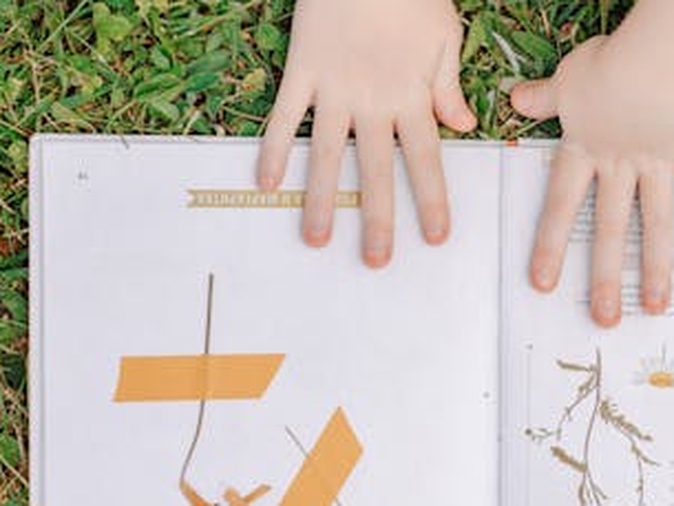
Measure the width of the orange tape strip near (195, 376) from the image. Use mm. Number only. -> 19
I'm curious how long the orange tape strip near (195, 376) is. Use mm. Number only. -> 69
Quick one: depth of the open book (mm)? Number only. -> 671
